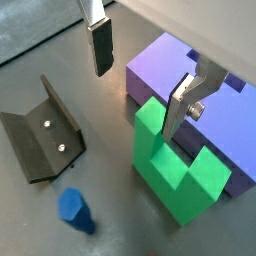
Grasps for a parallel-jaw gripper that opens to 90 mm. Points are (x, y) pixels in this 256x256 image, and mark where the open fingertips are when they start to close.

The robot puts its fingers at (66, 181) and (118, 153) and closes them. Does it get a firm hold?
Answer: No

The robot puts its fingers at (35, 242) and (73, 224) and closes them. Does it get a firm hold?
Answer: No

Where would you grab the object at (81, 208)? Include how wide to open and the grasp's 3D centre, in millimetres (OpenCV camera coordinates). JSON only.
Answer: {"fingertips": [[61, 239], [93, 190]], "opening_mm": 44, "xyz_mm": [-48, 65, 158]}

